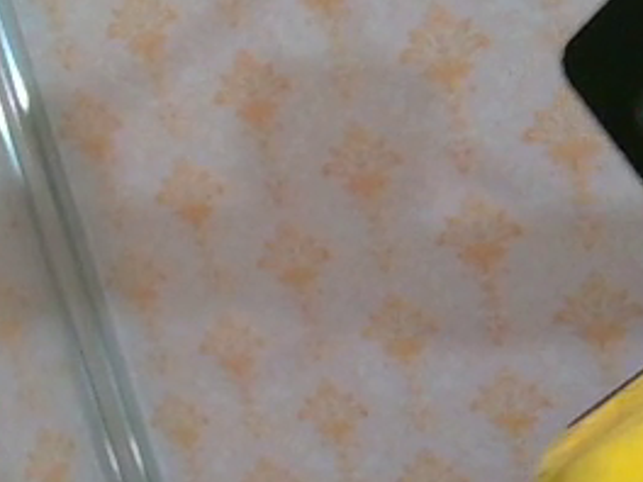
How far is the spot at pixel <393, 47> away from the spot at pixel <249, 110> in cm? Leave out the unit.
Answer:
11.6
As seen in the photo, which lies farther from the camera: the spot at pixel <393, 47> or the spot at pixel <54, 244>?
Answer:
spot at pixel <54, 244>
Please estimate how far the spot at pixel <573, 337> lies from the spot at pixel <344, 227>. I need it in cm. Leave out the unit.
Answer:
17.5
The spot at pixel <381, 137> from the spot at pixel <54, 244>, distance in cm? Leave out the unit.
Answer:
28.3
Please tell me the depth of the spot at pixel <573, 337> as seen from the camera. I need it in cm. Leave out the unit.
Answer:
63.1
How far back from the lens is the spot at pixel <312, 203> in cm? Leave out the unit.
Answer:
68.6
What's the distance from my viewpoint to the spot at pixel <344, 227> in cm? Leave out the unit.
Answer:
68.1
